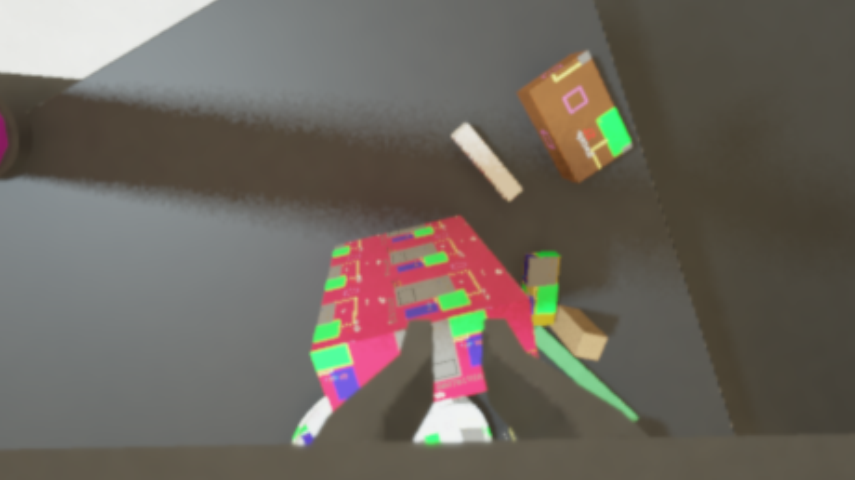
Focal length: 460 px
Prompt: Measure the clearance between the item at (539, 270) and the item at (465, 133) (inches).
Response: around 2.5 inches

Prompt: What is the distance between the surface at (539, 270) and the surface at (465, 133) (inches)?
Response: around 6.3 inches

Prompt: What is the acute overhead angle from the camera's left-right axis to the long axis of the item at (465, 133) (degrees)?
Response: around 48°

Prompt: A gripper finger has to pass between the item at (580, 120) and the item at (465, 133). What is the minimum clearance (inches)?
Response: around 1.7 inches

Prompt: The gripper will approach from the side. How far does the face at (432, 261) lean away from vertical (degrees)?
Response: around 0°

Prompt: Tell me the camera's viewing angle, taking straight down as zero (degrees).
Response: around 18°

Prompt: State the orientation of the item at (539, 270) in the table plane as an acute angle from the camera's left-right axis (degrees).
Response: around 89°

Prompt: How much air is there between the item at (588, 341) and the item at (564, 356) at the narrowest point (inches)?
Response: around 0.3 inches

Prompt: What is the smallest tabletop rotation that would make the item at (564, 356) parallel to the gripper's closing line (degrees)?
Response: around 45°

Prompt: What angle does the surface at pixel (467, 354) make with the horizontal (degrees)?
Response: around 0°

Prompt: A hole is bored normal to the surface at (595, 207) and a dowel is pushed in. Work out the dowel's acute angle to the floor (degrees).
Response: around 90°

